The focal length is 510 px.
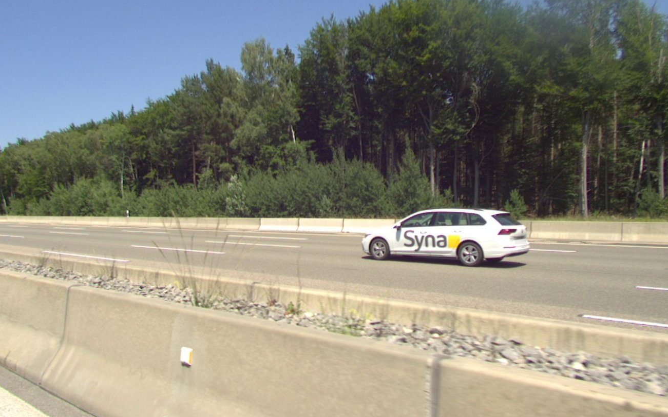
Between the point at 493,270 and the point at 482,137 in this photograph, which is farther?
the point at 482,137

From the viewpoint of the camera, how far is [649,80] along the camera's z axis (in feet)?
149

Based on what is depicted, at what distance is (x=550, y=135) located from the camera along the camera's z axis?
57552 millimetres

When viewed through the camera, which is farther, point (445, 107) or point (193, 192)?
point (193, 192)

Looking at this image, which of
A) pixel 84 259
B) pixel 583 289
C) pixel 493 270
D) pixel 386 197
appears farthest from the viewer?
pixel 386 197

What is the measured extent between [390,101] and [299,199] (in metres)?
17.1

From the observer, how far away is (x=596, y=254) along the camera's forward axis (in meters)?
11.4

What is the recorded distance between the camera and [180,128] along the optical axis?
236 feet

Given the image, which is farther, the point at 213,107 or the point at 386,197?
the point at 213,107

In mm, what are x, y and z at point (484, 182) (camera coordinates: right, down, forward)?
(19557, -3294, 68362)

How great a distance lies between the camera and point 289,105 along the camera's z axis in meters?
66.0

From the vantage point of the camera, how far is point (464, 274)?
11.8m

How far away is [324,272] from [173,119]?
209 ft

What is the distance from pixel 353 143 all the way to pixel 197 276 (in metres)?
60.9

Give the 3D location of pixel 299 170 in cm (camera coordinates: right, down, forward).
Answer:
(-446, -467, 6434)

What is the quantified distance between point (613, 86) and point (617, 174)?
15541 millimetres

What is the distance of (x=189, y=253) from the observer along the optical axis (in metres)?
17.7

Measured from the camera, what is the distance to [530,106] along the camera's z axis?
63.7 m

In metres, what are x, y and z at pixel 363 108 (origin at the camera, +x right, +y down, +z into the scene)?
(4.28, -14.40, 75.97)

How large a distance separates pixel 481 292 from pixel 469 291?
0.24 meters

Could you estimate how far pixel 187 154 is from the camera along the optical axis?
75.2 meters

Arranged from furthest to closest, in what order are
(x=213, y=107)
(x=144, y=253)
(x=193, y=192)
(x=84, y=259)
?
(x=193, y=192) → (x=213, y=107) → (x=144, y=253) → (x=84, y=259)

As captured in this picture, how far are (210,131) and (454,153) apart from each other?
31548 millimetres
